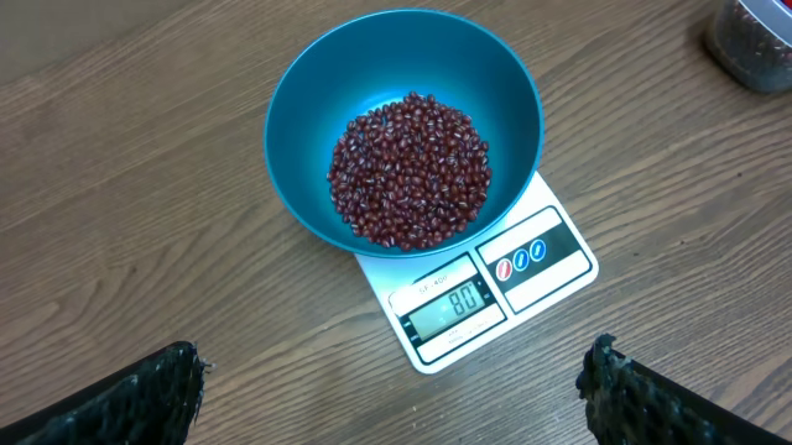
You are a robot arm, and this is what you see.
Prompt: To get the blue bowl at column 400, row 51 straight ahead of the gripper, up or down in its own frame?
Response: up

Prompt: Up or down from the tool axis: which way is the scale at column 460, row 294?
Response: down

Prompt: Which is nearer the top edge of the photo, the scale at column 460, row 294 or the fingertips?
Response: the scale at column 460, row 294

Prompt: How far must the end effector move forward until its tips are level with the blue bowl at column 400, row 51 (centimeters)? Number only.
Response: 24

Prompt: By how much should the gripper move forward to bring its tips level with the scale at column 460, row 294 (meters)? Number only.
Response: 0.17

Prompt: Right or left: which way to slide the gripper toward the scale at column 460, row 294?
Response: right

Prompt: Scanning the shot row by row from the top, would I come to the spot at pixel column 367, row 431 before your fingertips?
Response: no

